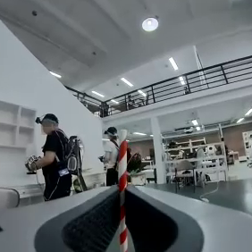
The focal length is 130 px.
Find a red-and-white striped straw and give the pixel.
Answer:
[123,211]

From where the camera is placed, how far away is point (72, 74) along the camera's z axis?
762.4 cm

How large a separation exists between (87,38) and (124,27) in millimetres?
1744

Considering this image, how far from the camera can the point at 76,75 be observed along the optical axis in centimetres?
775.6

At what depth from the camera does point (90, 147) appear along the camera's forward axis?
122.49 inches

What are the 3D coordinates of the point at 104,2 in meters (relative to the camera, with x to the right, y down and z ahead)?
(-0.749, -4.314, 3.684)

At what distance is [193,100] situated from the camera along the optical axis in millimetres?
4001

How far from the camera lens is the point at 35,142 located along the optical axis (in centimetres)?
192.3

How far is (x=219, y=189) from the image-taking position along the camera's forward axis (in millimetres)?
2768

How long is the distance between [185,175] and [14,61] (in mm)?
4665

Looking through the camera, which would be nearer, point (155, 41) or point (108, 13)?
point (108, 13)

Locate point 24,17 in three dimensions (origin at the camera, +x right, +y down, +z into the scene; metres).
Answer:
(-3.946, -4.229, 3.572)

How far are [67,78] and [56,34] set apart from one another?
11.010 feet

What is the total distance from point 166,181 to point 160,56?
478.4 centimetres

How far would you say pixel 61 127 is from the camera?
2.477m

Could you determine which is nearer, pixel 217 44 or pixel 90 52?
pixel 217 44

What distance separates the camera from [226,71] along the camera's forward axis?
3658 millimetres

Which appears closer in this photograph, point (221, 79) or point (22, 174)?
point (22, 174)
